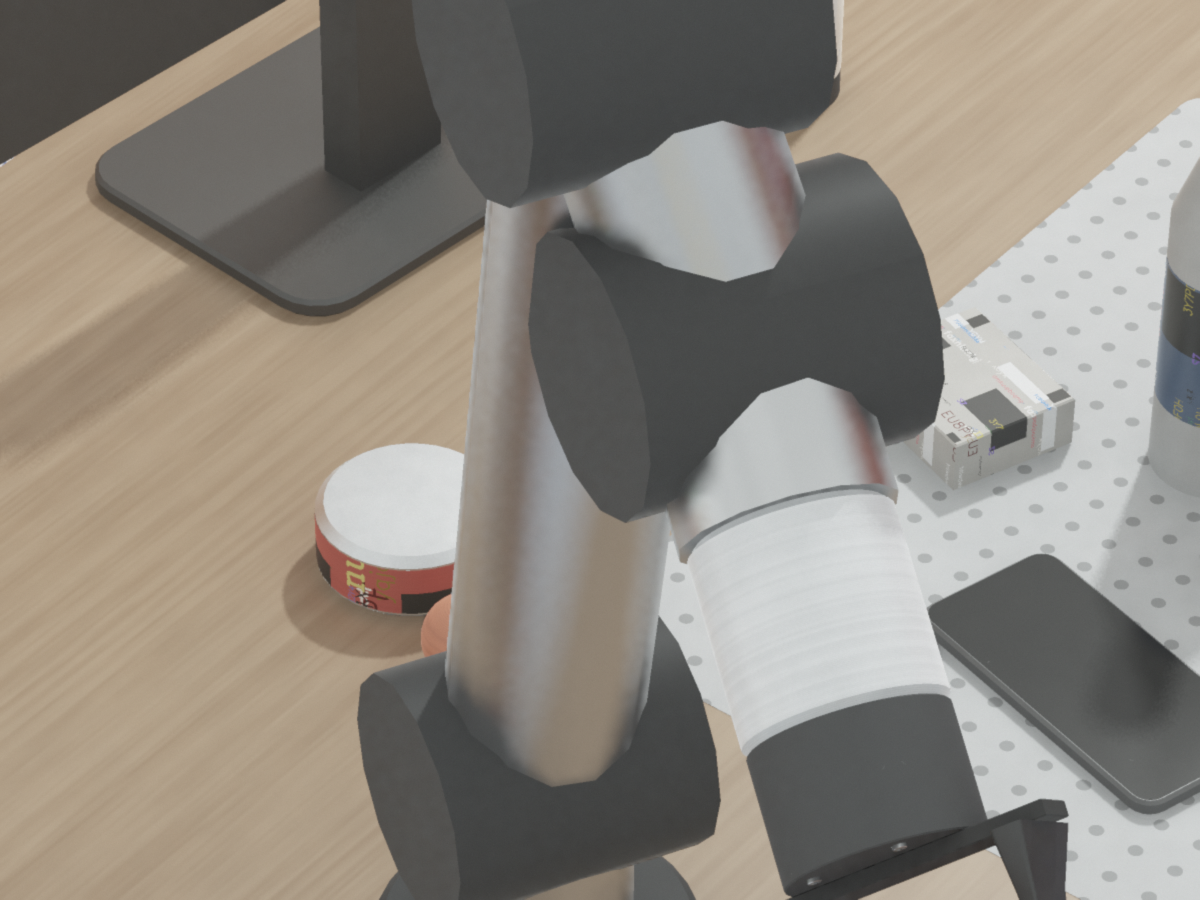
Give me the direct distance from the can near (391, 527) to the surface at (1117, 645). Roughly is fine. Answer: approx. 0.3 m
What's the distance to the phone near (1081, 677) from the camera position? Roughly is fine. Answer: approx. 2.3 m
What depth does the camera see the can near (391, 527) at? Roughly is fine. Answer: approx. 2.3 m
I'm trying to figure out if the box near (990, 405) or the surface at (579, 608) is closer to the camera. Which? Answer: the surface at (579, 608)
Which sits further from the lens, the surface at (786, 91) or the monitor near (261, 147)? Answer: the monitor near (261, 147)
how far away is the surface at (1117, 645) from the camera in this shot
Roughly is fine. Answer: approx. 2.3 m
